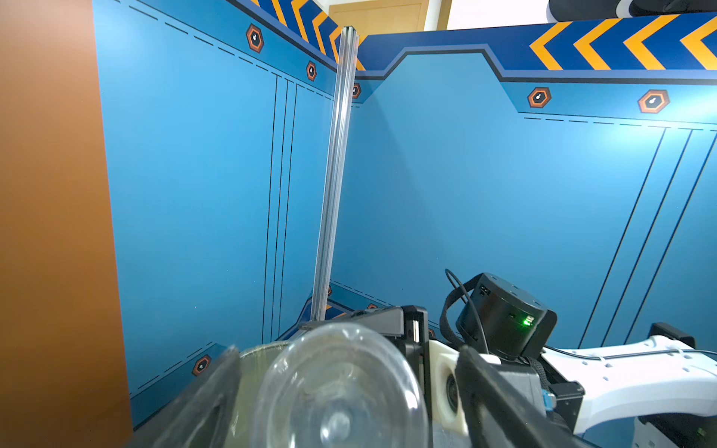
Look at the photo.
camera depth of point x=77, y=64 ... 0.309 m
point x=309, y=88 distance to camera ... 0.689 m
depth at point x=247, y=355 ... 0.415 m
